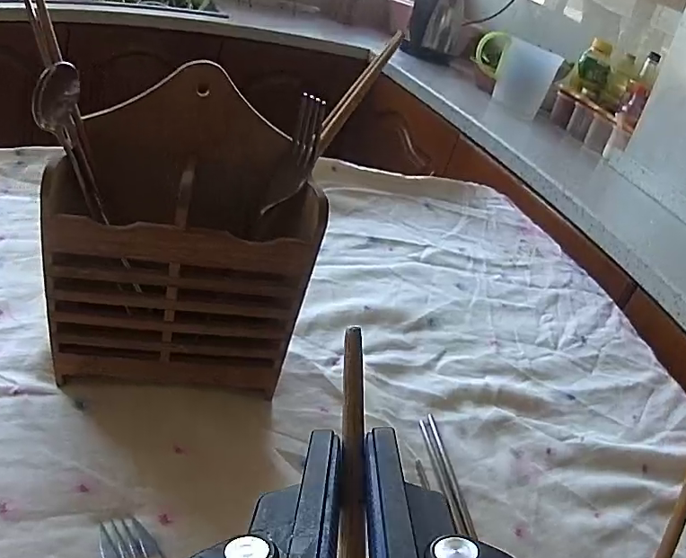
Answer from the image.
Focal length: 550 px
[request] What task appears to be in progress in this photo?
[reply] The gripper appears to be sorting utensils into the wooden holder.
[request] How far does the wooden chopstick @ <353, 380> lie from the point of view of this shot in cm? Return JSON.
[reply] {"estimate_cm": 14.1}
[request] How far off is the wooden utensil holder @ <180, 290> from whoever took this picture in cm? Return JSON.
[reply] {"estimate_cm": 29.0}
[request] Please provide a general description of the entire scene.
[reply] A gripper grasps a thin wooden stick above a table covered with a wrinkled, pale cloth bearing small coloured marks. A slatted wooden container holding several utensils stands on the table, and further utensils lie on the cloth. A counter with a pale pitcher and several bottles runs along the background.
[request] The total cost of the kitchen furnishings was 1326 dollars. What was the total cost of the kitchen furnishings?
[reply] The total cost of the kitchen furnishings was 1326 dollars.
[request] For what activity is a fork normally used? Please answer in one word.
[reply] Eating
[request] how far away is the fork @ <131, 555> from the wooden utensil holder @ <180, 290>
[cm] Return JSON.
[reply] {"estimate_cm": 14.0}
